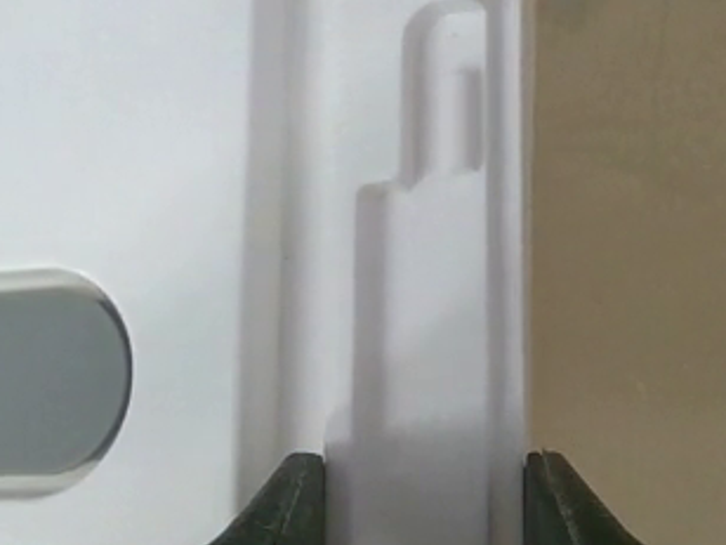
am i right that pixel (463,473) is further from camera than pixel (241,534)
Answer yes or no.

yes

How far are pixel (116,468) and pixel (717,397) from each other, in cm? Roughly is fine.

20

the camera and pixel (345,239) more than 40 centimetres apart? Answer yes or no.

no

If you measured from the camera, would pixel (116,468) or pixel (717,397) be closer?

pixel (116,468)

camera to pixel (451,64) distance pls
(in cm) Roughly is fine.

15

